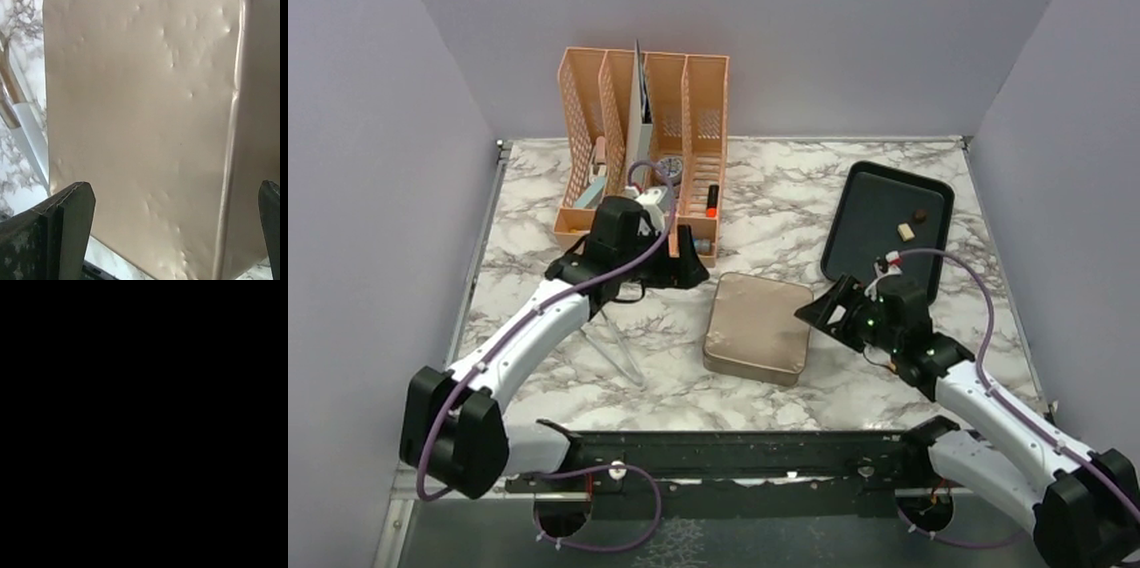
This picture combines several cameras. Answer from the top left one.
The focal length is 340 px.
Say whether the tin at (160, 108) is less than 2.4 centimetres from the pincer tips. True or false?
false

